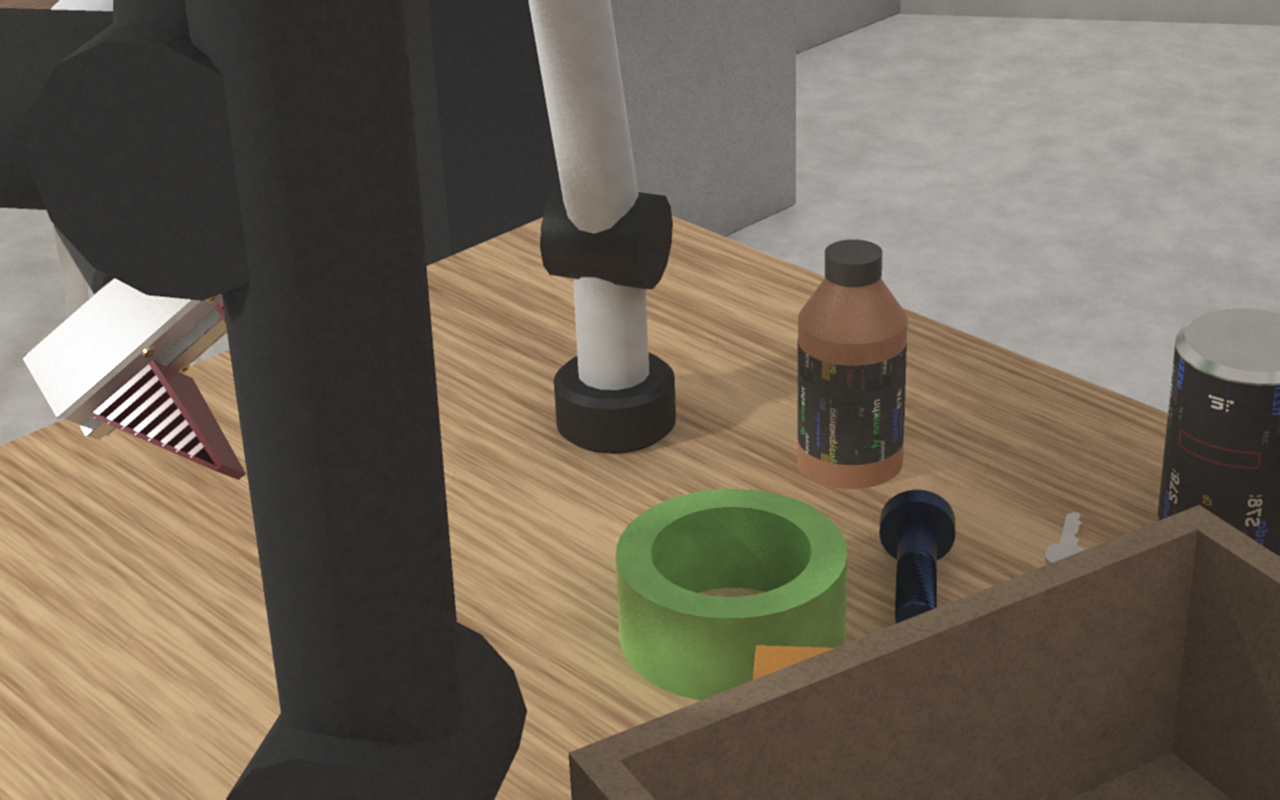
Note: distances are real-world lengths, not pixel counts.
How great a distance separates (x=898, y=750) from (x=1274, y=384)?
29.8 centimetres

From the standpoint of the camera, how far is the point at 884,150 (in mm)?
3071

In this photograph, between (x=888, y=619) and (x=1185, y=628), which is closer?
(x=1185, y=628)

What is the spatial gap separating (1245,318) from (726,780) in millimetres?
416

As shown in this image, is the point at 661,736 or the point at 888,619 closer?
the point at 661,736

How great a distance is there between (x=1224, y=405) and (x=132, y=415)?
20.13 inches

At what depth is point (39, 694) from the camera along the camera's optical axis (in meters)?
0.984

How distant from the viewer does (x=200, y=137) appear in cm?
58.4

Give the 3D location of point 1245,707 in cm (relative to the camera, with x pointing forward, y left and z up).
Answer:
(86.0, -25.0, -12.7)

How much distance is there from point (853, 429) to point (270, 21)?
58.9 centimetres

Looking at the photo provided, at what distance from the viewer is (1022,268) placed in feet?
8.913

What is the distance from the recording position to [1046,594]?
2.700ft

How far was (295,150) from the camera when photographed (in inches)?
22.79

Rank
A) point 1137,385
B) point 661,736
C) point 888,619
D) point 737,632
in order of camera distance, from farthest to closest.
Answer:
point 1137,385, point 888,619, point 737,632, point 661,736

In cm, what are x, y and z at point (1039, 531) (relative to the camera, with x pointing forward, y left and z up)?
(107.3, -20.6, -6.8)

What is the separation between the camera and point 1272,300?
261.3 cm

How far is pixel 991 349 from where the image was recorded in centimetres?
124.4
